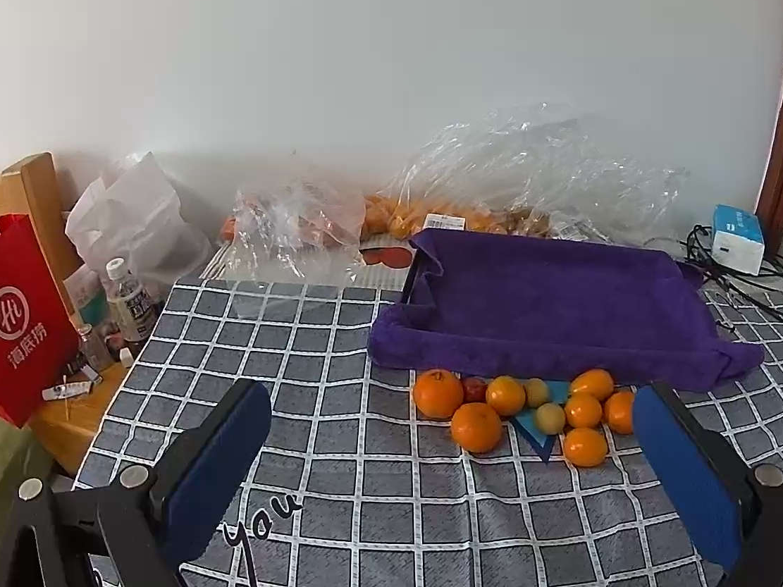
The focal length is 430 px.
(1) What width must the gripper clear to close on the big orange at pixel x=477, y=426?
A) 1.6 inches
B) 0.3 inches
C) 0.9 inches
D) 0.5 inches
Solution: A
(2) Need the farther of the big orange at pixel x=477, y=426 and the blue-white box from the camera.
A) the blue-white box
B) the big orange
Solution: A
